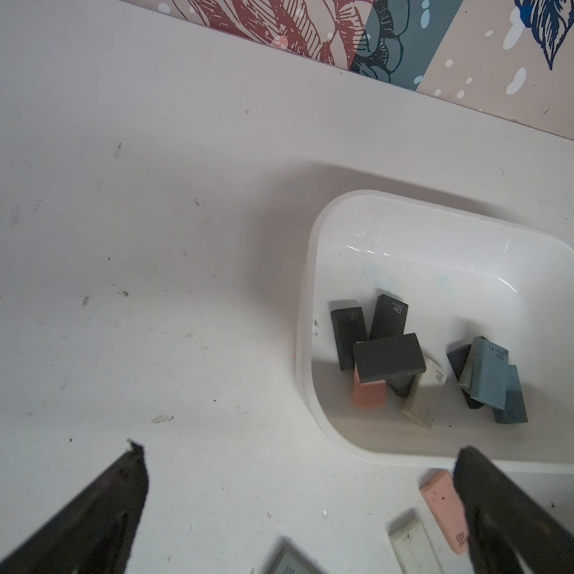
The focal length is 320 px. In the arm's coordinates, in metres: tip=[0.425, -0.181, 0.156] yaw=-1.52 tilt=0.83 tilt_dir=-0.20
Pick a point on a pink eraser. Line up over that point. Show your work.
Pink eraser: at (444, 513)
Where the gripper would land: (242, 425)
Error right in the image ≈ 0.147 m
Error up in the image ≈ -0.058 m
Image right, in the arm's axes = (cos(yaw), sin(yaw)) = (cos(-1.52), sin(-1.52)) = (0.051, -0.999)
Image up, in the arm's axes = (-sin(yaw), cos(yaw)) = (0.999, 0.051)
Move = error right × image right + error up × image up = 0.147 × (0.051, -0.999) + (-0.058) × (0.999, 0.051) = (-0.050, -0.150) m
Target = tip + move = (0.425, -0.181) + (-0.050, -0.150) = (0.375, -0.331) m
Distance to move = √((-0.050)² + (-0.150)²) = 0.158 m
Lined up before moving (within 0.02 m)? 0.158 ≥ 0.02, so no
